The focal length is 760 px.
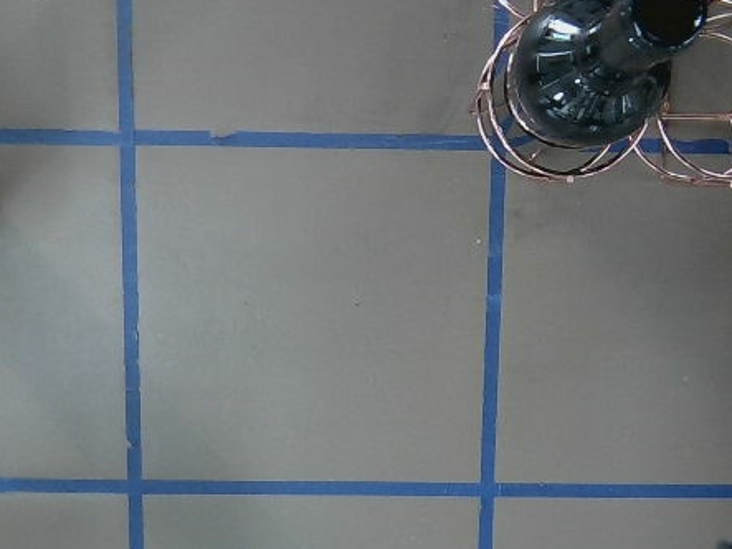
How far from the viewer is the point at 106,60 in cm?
51.0

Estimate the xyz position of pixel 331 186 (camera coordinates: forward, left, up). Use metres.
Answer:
(0.511, 0.023, 0.059)

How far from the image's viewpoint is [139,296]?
1.733ft

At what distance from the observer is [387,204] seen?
0.510 m

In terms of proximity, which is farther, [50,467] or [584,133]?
[50,467]

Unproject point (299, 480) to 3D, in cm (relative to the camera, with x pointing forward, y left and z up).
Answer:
(53.7, 4.6, -14.3)

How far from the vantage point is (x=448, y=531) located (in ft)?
1.756

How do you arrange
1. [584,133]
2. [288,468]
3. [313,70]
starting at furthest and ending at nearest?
1. [288,468]
2. [313,70]
3. [584,133]

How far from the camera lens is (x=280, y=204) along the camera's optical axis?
0.514 m

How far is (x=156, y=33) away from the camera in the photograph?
1.659ft

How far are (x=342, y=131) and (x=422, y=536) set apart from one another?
286 millimetres

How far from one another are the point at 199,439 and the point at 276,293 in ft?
0.380

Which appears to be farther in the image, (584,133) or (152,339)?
(152,339)

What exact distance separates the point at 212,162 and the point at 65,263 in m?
0.121

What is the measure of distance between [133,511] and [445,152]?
1.083 ft

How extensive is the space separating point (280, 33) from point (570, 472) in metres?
0.355

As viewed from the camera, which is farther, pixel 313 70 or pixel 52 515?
pixel 52 515

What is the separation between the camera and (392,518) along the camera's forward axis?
53.7 centimetres

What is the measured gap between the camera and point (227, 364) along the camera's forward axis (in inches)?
20.88

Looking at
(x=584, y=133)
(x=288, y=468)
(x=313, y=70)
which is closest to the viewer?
(x=584, y=133)

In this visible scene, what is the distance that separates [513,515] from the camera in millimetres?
531

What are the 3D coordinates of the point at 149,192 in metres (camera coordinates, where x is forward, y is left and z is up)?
(0.519, 0.143, 0.054)

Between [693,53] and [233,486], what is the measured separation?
1.401 ft
